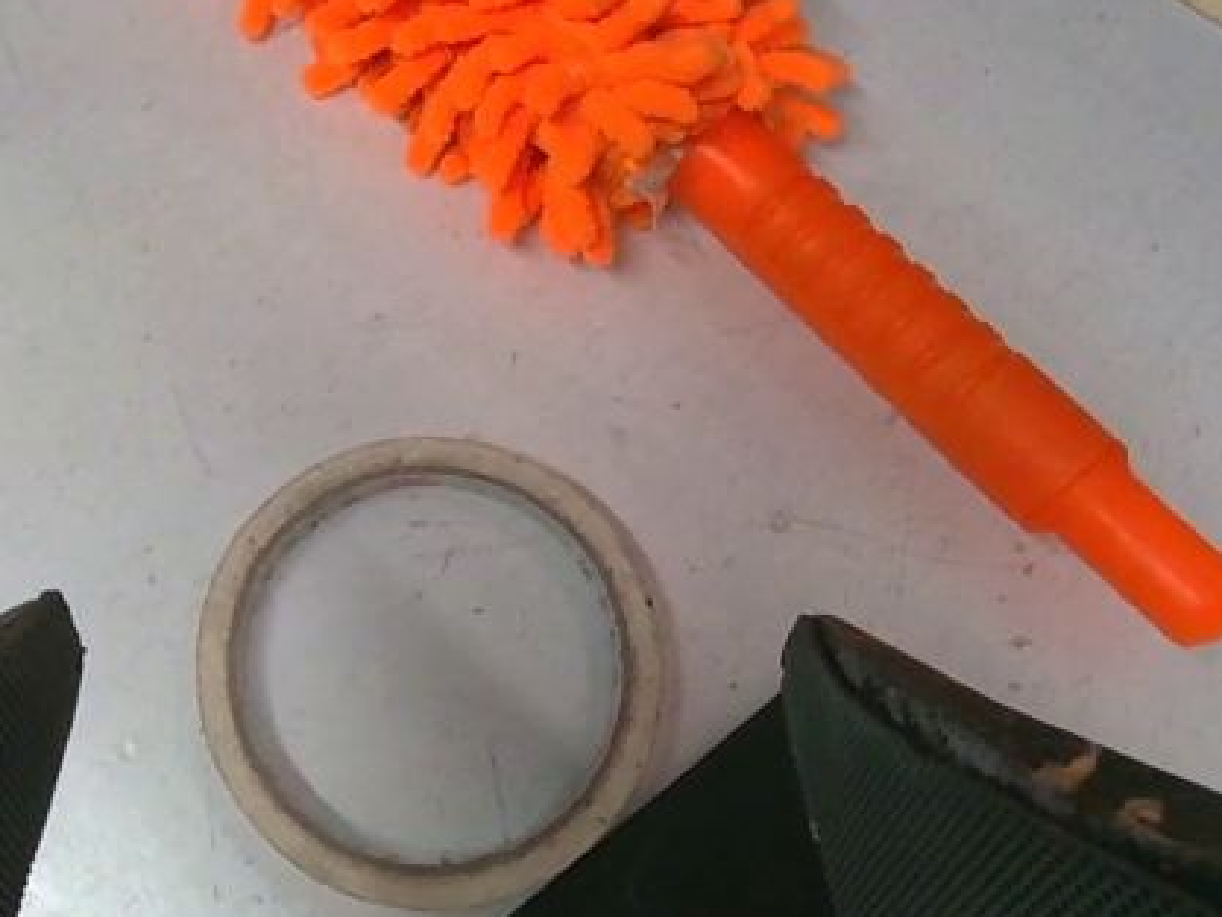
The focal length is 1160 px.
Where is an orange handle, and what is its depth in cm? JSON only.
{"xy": [1021, 440], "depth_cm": 22.1}
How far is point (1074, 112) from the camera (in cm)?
27.7
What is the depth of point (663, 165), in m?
0.244
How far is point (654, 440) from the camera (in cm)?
25.2
